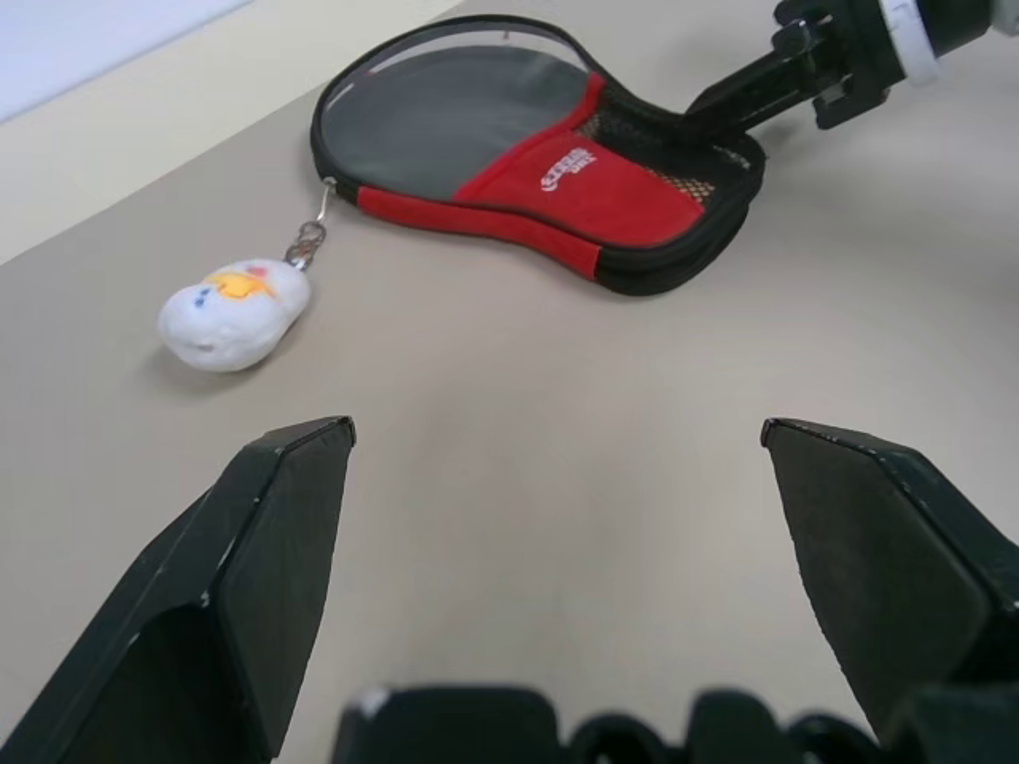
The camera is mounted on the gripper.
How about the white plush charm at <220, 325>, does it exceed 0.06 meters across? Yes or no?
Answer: no
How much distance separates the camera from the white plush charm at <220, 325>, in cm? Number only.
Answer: 27.2
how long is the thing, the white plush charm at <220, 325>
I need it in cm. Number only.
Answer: 6.8
